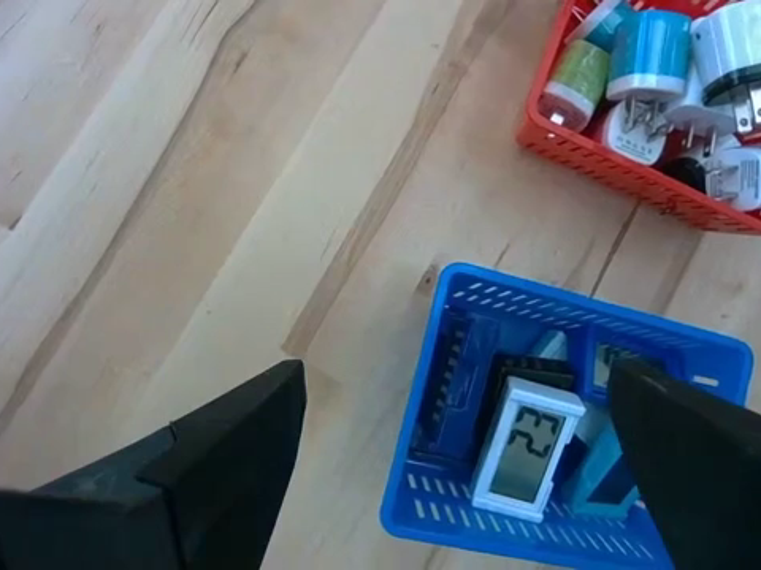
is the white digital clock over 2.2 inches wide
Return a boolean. false
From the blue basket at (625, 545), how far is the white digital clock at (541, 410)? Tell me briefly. Straight line: 3.1 inches.
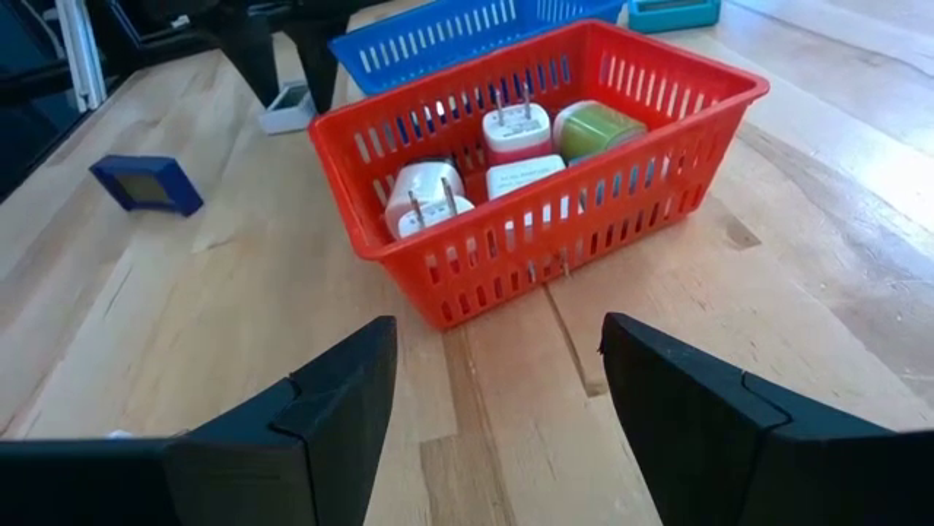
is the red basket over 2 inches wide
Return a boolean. true
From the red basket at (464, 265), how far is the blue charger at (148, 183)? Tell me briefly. Straight line: 9.2 inches.
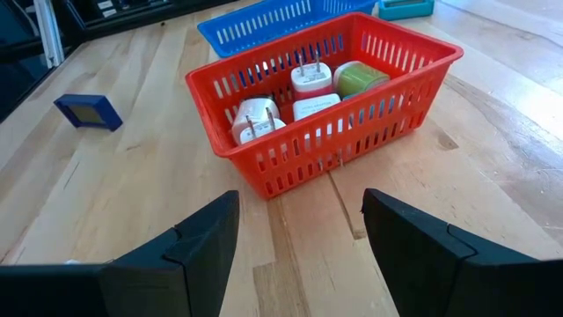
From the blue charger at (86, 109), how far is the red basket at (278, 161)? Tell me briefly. Straight line: 9.3 inches.
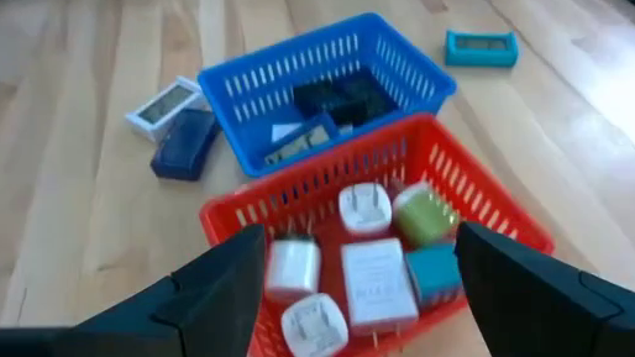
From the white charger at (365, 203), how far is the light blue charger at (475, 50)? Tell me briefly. Straight line: 8.3 inches.
